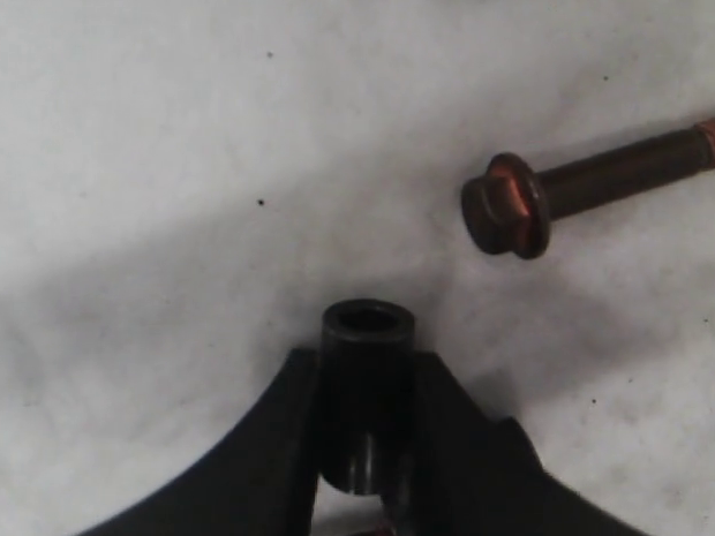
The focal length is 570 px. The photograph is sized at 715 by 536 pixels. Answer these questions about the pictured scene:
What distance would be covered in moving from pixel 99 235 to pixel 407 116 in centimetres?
6.1

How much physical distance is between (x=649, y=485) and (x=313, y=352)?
0.100m

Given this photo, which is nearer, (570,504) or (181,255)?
(570,504)

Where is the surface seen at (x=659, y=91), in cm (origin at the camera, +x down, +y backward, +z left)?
(-3.5, -11.3, -6.0)

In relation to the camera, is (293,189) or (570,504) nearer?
(570,504)

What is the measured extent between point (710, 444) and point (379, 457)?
99 mm

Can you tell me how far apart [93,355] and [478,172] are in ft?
0.276

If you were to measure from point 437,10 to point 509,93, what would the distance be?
21 mm

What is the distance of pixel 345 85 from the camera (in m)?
0.103

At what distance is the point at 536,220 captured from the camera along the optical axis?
0.329ft

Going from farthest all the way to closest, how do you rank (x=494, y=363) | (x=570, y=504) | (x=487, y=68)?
(x=494, y=363), (x=487, y=68), (x=570, y=504)

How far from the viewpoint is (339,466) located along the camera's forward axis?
107 mm

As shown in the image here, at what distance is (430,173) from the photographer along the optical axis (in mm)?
112

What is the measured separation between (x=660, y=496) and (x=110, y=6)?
17.0cm

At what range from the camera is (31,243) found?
0.342ft

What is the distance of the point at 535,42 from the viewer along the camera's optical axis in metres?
0.106

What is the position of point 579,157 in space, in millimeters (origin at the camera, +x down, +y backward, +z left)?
(-23, -115, -45)

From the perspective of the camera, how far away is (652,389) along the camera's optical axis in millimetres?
140

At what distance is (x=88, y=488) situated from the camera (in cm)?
12.5

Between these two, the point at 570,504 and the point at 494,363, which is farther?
the point at 494,363

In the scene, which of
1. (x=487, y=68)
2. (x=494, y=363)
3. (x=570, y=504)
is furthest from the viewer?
(x=494, y=363)

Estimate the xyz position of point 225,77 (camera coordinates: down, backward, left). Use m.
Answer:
(-0.034, -0.099, 0.023)

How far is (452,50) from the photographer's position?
0.104 m
